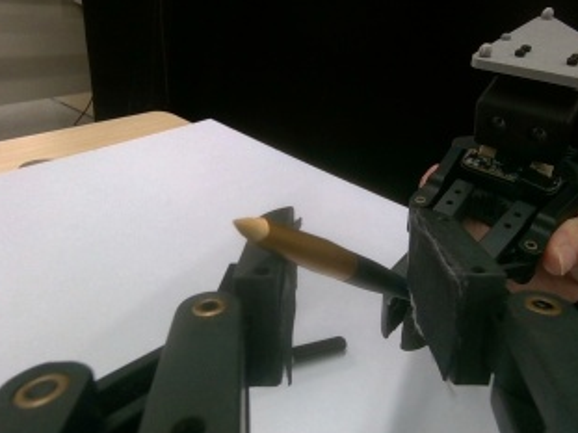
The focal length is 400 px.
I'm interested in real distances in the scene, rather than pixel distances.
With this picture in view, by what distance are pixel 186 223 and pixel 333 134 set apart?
77.2cm

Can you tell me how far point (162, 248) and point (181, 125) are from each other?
33.1cm

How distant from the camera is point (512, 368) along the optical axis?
0.216ft

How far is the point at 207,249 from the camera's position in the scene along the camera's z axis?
0.37 m

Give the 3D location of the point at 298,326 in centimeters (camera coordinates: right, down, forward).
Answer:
(0.8, 8.6, 31.7)

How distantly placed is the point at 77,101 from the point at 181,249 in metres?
1.95

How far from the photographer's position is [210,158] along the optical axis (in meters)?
0.53

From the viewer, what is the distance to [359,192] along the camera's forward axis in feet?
1.75

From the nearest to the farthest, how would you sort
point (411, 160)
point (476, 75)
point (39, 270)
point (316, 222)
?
point (39, 270) < point (316, 222) < point (476, 75) < point (411, 160)

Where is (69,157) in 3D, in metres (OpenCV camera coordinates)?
(-0.241, -0.065, 0.458)

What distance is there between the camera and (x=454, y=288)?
7.3 cm

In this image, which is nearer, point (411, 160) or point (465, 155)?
point (465, 155)

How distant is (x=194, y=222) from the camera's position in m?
0.40

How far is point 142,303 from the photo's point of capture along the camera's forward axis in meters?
0.30

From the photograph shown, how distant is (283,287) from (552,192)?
0.550ft

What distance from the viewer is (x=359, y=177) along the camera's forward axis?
1.11 meters

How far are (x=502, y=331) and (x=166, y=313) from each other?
0.888 feet

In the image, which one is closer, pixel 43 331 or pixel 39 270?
pixel 43 331

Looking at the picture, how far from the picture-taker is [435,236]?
0.09m

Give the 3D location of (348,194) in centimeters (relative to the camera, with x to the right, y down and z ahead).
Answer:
(7.8, -2.9, 52.3)

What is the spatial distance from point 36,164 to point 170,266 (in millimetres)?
208

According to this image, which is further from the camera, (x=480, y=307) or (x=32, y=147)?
(x=32, y=147)

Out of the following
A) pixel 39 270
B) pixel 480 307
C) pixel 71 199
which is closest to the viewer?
pixel 480 307
